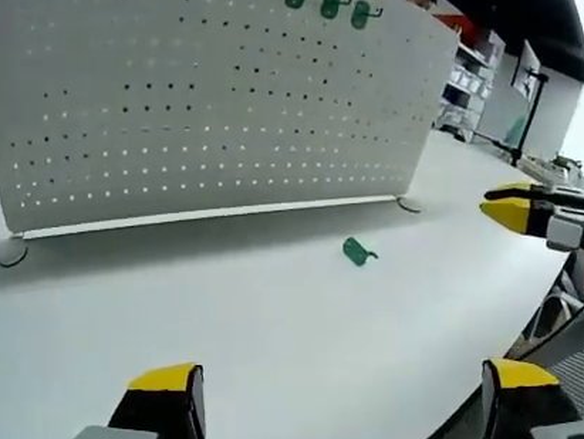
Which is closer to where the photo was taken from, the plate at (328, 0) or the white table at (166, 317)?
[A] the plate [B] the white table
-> [B] the white table
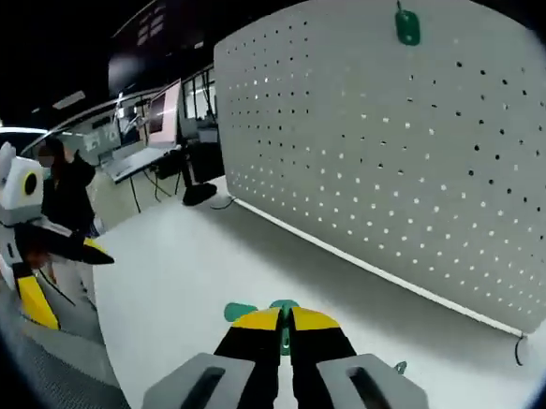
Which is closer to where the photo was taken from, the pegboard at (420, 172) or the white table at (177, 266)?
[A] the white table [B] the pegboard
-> [B] the pegboard
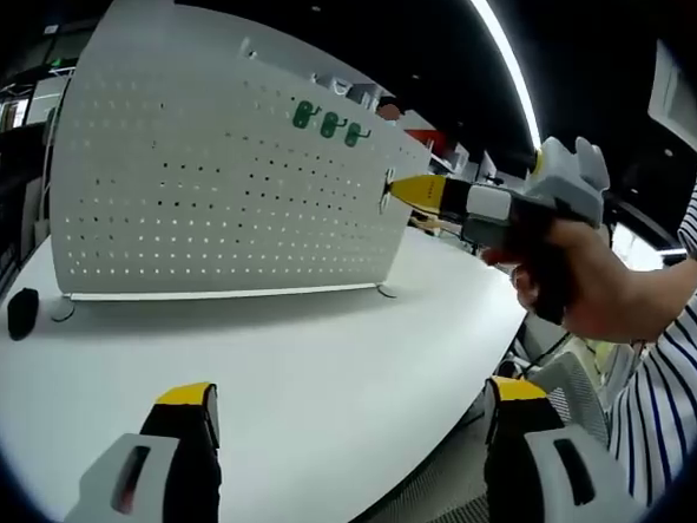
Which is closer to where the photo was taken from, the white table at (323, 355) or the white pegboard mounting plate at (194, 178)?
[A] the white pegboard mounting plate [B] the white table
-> [A] the white pegboard mounting plate
